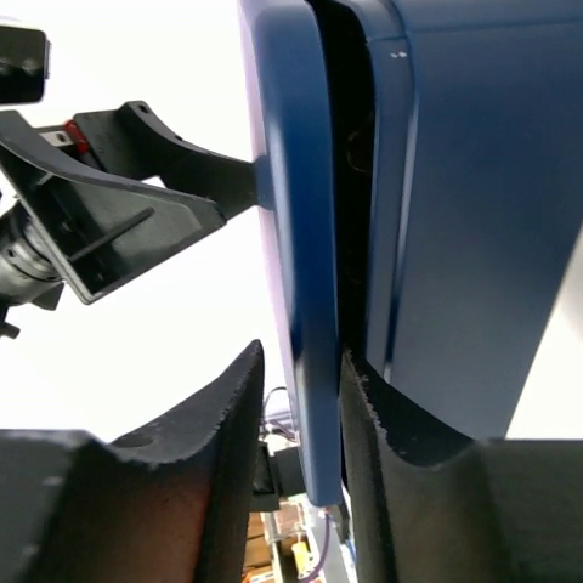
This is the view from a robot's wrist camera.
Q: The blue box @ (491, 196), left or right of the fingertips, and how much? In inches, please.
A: 1.9 inches to the right.
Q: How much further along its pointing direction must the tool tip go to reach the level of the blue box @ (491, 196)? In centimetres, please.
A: ~1.2 centimetres.
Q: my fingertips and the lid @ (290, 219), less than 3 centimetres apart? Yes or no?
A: No.
